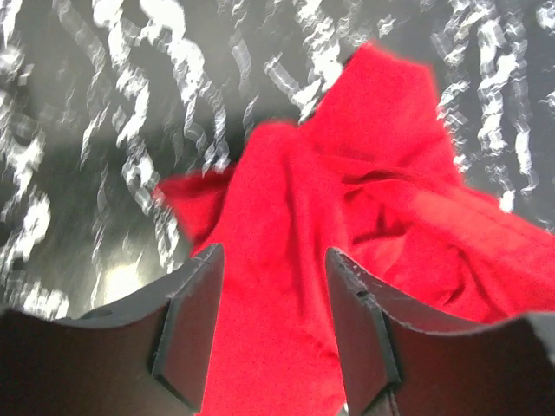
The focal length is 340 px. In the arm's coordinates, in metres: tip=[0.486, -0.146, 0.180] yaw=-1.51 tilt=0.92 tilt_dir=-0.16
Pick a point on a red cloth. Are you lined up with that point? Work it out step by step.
Red cloth: pixel (362, 181)
Going straight down, the gripper lands at: (228, 237)
Gap right in the image: about 0.123 m
Gap up in the image: about 0.053 m
Image right, in the arm's axes = (cos(yaw), sin(yaw)) = (cos(-1.51), sin(-1.51)) = (0.061, -0.998)
Image up, in the arm's axes = (-sin(yaw), cos(yaw)) = (0.998, 0.061)
Move = gap right * image right + gap up * image up = 0.123 * (0.061, -0.998) + 0.053 * (0.998, 0.061) = (0.060, -0.120) m
New position = tip + move = (0.486, -0.146) + (0.060, -0.120) = (0.546, -0.266) m
Distance to move = sqrt(0.060^2 + (-0.120)^2) = 0.134 m
Lined up (within 0.02 m)? 0.134 >= 0.02, so no
